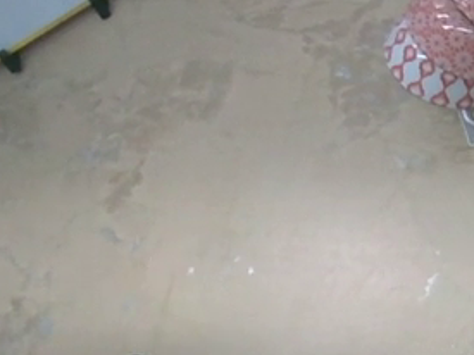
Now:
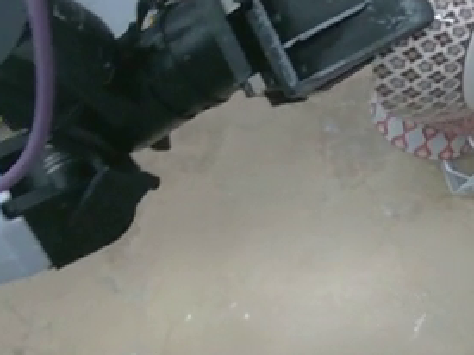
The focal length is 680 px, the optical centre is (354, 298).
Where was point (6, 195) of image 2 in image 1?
moved
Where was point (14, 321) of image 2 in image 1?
[13, 271]
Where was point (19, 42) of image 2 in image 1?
moved
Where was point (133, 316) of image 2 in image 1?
[134, 268]
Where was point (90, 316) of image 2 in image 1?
[90, 267]
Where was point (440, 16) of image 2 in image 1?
moved
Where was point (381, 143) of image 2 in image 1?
[396, 90]
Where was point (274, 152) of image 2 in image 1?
[283, 99]
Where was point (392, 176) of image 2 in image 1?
[406, 126]
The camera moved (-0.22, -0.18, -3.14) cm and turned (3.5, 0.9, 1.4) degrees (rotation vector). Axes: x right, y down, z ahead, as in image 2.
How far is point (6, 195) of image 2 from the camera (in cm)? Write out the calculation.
Match in image 1: it moved, so can't triangulate
Depth by eye ≈ 38.4 cm
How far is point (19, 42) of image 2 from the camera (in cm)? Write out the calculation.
Match in image 1: it moved, so can't triangulate
Depth by eye ≈ 32.6 cm
